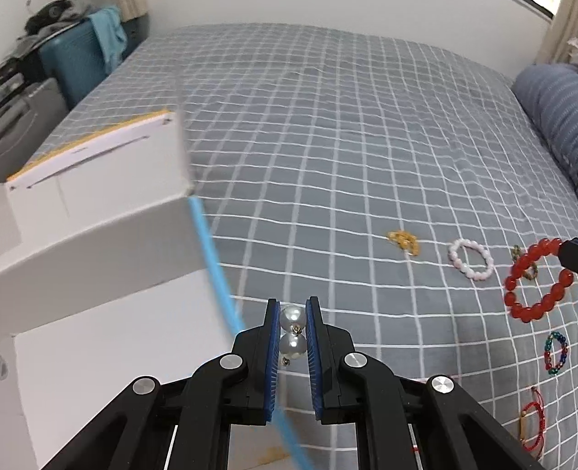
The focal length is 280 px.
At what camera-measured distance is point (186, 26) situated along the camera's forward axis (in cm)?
85.3

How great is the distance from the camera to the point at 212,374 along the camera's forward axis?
6.6cm

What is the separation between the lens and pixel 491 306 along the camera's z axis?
29.2 cm

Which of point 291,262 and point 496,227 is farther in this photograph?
point 496,227

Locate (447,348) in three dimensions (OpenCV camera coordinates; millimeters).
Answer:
(179, 127, 263)

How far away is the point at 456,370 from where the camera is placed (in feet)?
0.812

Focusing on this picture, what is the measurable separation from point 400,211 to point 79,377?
478 millimetres

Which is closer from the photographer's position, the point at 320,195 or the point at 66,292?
the point at 66,292

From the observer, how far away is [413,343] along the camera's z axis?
26.9 cm

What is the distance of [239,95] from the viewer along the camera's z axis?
0.602 meters

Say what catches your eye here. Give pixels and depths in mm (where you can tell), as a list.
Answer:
- multicolour bead bracelet (555, 353)
- open white box (78, 307): 258 mm

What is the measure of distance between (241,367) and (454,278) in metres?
0.341

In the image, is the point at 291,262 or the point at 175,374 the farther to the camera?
the point at 291,262

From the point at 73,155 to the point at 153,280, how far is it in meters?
0.269

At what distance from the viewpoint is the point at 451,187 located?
43.8 centimetres

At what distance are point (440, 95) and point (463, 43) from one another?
1.394 feet

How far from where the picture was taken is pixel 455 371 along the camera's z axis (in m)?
0.247

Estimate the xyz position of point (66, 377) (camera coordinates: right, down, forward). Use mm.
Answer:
(-260, 164, 218)
